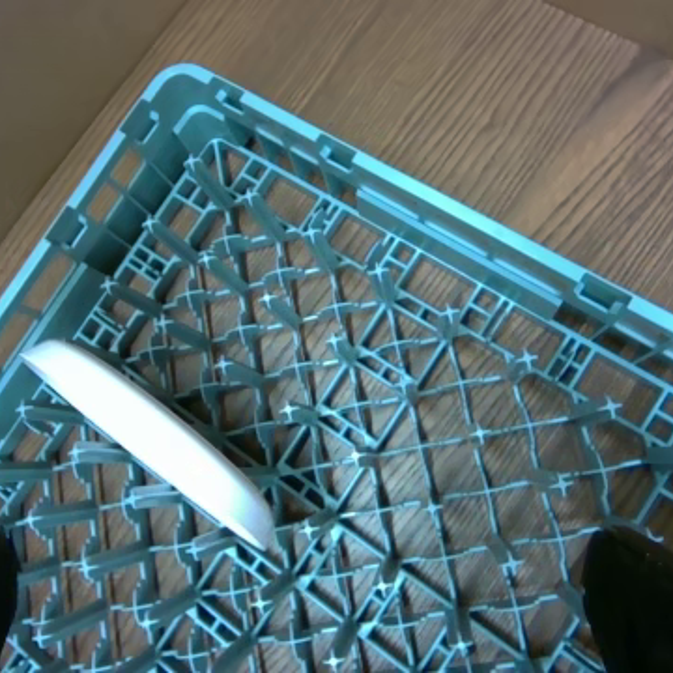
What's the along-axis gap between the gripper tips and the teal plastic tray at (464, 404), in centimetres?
That'd be 30.6 centimetres.
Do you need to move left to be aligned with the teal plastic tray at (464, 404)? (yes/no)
No
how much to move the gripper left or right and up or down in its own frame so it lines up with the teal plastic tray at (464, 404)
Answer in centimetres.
Move the gripper 11.7 centimetres right and 15.7 centimetres down.
